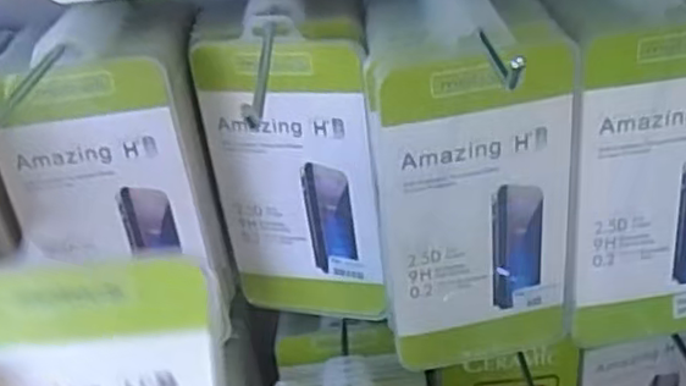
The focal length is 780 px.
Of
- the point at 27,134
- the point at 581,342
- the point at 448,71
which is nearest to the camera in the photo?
the point at 448,71

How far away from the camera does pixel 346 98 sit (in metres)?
0.372

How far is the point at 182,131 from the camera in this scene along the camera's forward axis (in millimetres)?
378

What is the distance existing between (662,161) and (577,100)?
5.4 cm

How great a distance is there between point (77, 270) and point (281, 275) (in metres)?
0.203

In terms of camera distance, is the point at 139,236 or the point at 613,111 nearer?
the point at 613,111

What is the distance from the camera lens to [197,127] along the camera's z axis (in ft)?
1.331

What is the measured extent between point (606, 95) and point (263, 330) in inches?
10.90

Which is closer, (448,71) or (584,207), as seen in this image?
(448,71)

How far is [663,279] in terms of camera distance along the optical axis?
389 millimetres

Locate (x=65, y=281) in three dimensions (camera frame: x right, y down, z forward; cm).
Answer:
(-8.8, 2.8, 25.0)

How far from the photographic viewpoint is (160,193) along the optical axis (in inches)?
15.20

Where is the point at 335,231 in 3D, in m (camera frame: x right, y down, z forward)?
(-0.004, 0.021, 0.419)

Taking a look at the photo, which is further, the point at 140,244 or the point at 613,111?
the point at 140,244

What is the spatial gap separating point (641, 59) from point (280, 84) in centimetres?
16.3

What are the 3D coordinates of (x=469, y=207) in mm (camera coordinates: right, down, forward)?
(58, 6, 357)

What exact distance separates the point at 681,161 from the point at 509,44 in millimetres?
106

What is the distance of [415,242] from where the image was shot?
363 millimetres

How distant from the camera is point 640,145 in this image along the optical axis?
0.353m

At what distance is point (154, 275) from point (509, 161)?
0.172 meters

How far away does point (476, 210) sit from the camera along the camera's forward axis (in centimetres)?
35.9

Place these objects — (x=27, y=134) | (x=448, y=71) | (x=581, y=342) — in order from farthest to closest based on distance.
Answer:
(x=581, y=342), (x=27, y=134), (x=448, y=71)

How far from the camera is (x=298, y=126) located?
1.273 ft
